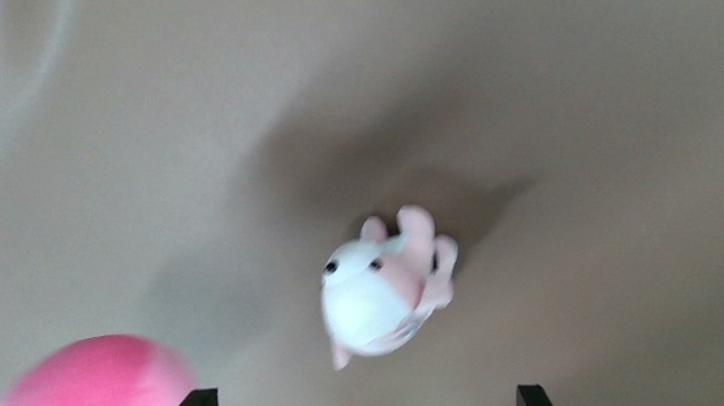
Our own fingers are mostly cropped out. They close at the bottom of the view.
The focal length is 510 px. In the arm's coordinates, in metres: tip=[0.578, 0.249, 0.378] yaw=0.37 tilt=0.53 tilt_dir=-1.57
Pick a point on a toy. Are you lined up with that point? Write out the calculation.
Toy: pixel (383, 283)
Spot straight below the gripper: (468, 49)
Error right in the picture ≈ -0.056 m
Error up in the picture ≈ -0.181 m
Picture right, in the arm's axes = (cos(yaw), sin(yaw)) = (cos(0.37), sin(0.37)) = (0.932, 0.362)
Picture up, in the arm's axes = (-sin(yaw), cos(yaw)) = (-0.362, 0.932)
Move = error right * picture right + error up * picture up = -0.056 * (0.932, 0.362) + (-0.181) * (-0.362, 0.932) = (0.013, -0.189) m
New position = tip + move = (0.578, 0.249) + (0.013, -0.189) = (0.591, 0.060) m
Length of the move = sqrt(0.013^2 + (-0.189)^2) = 0.189 m
Lined up (within 0.02 m)? 0.189 >= 0.02, so no
